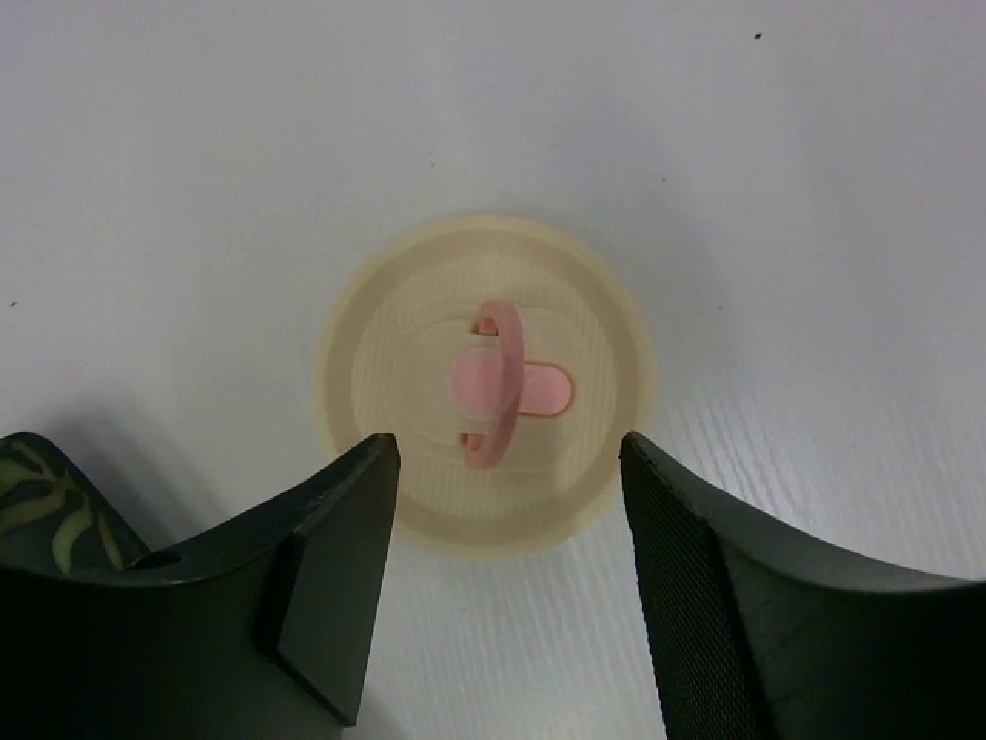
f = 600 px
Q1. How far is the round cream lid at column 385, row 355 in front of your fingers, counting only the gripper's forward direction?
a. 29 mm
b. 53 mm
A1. b. 53 mm

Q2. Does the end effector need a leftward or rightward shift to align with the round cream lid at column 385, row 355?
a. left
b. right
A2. a. left

